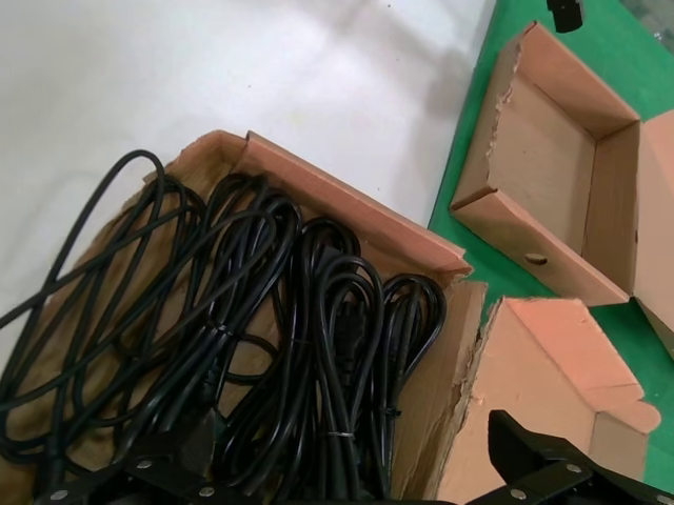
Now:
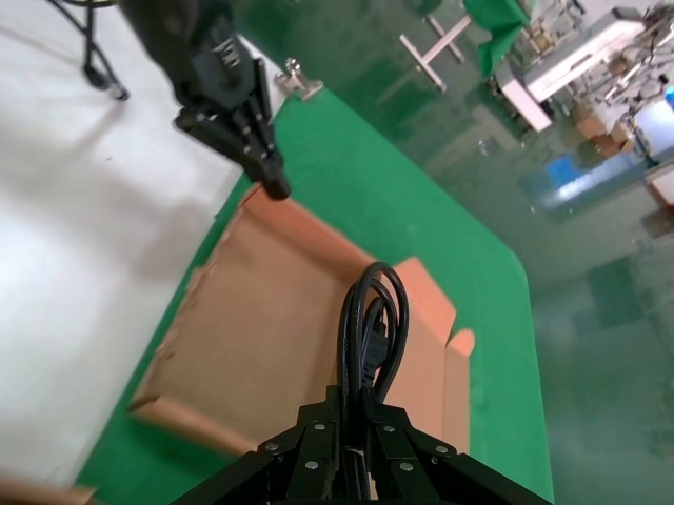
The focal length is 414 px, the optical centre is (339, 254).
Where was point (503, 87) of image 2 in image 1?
out of view
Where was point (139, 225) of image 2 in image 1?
[421, 66]
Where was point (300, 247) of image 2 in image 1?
[551, 99]
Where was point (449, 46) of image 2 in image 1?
out of view
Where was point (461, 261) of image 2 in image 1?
out of view
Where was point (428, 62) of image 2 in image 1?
out of view
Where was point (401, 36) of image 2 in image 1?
out of view
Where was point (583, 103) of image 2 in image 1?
out of view
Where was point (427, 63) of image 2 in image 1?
out of view
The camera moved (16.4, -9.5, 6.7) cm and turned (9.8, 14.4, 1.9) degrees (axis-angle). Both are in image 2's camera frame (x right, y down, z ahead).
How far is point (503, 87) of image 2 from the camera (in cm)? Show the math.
Match in image 1: out of view, so can't triangulate
Depth ≈ 343.3 cm
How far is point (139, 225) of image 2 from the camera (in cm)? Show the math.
Match in image 1: (421, 66)
Lens distortion: small
Corrected for the turn = (421, 66) rotated by (-9.8, -14.4, -1.9) degrees = (309, 148)
Parallax in x = 309 - 139 = 170 px
Pixels from centre = 309 - 339 = -30 px
Depth = (focal length · move right - pixels from centre · move ahead) / parallax = (414 · 16.4 - (-30) · 6.7) / 170 = (6789.6 - (-201)) / 170 = 6990.6 / 170 = 41.1 cm
